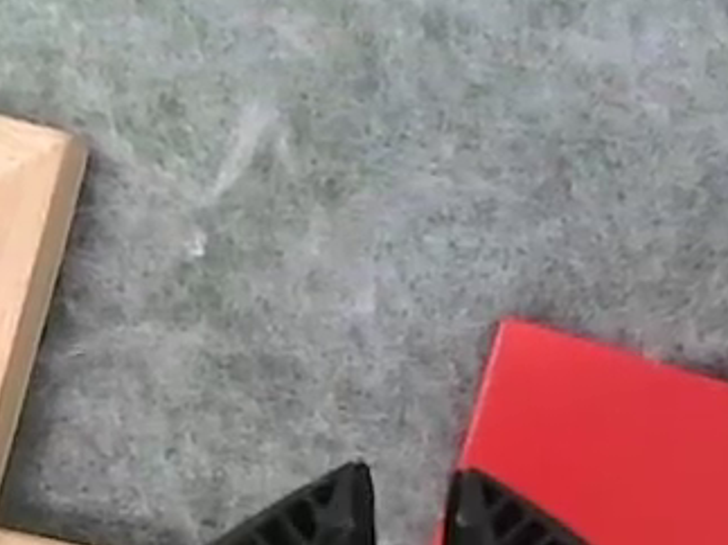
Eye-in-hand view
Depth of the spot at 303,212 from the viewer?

Approximately 16.7 centimetres.

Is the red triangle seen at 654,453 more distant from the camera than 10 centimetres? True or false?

True.

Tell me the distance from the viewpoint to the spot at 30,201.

Approximately 16.1 centimetres.

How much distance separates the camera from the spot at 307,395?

Approximately 16.3 centimetres.

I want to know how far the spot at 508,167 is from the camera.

Approximately 16.5 centimetres.

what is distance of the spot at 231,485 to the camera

Approximately 16.2 centimetres.

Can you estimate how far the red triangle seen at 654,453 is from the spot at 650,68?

Approximately 6.3 centimetres.

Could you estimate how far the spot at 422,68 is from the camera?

Approximately 16.8 centimetres.

